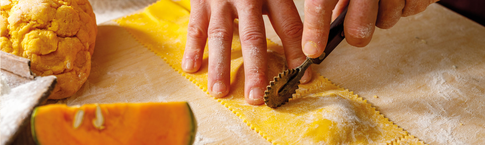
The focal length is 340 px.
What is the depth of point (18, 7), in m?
0.269
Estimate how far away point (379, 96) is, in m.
0.292
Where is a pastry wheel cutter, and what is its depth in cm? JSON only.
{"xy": [296, 74], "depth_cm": 25.7}
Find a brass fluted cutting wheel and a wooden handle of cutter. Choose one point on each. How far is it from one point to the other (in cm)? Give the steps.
Brass fluted cutting wheel: pixel (281, 89), depth: about 25.8 cm
Wooden handle of cutter: pixel (333, 37), depth: about 25.3 cm
Gap across the image: about 5.4 cm
Depth gap = 25.8 - 25.3 = 0.5 cm
Total distance = sqrt(gap across the image^2 + depth gap^2) = sqrt(5.4^2 + 0.5^2) = 5.4 cm
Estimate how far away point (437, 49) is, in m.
0.360
